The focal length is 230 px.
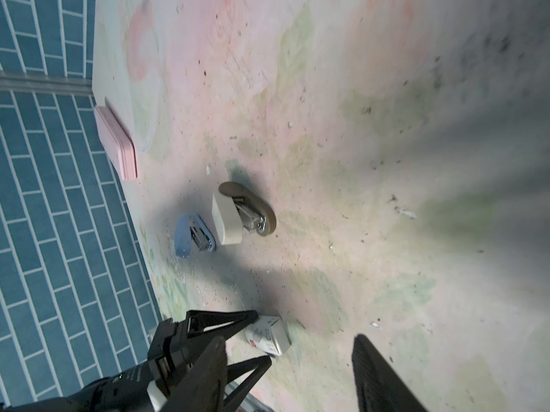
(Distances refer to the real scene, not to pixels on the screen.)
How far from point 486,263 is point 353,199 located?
0.072m

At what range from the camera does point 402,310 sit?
0.451 feet

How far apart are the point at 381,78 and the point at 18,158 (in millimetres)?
894

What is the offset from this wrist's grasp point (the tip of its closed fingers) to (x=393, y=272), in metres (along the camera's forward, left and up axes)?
(0.045, -0.069, 0.016)

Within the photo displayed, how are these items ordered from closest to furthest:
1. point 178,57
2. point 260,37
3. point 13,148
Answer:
point 260,37 → point 178,57 → point 13,148

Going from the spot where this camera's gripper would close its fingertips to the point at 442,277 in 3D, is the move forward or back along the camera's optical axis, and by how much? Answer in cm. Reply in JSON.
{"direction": "forward", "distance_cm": 2.5}

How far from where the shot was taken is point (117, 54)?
18.09 inches

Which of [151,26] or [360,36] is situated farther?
[151,26]

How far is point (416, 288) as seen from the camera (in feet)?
0.422

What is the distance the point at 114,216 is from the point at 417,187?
2.792ft

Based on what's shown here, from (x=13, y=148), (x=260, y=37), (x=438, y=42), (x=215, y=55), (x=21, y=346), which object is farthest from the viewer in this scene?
(x=13, y=148)

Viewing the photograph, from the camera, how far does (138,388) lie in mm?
195

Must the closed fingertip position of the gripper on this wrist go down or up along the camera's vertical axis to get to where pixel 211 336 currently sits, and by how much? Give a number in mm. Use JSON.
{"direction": "down", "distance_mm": 61}

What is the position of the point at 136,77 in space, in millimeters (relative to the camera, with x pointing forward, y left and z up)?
(409, 230, 200)

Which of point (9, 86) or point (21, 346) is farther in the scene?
point (9, 86)

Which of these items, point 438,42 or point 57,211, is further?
point 57,211

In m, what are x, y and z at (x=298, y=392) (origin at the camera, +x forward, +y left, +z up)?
(0.243, -0.025, -0.190)

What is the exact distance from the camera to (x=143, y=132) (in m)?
0.448

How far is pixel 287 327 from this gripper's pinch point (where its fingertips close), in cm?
15.4

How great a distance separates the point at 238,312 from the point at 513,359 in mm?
216

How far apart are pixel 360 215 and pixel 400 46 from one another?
0.086 m

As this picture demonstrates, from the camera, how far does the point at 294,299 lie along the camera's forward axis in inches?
8.42

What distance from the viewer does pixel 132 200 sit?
0.652 m

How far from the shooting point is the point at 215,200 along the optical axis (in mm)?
210

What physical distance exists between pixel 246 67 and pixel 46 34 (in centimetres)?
67.5

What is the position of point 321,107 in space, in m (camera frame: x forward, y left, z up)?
(0.153, -0.031, 0.060)

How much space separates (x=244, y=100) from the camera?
0.686 ft
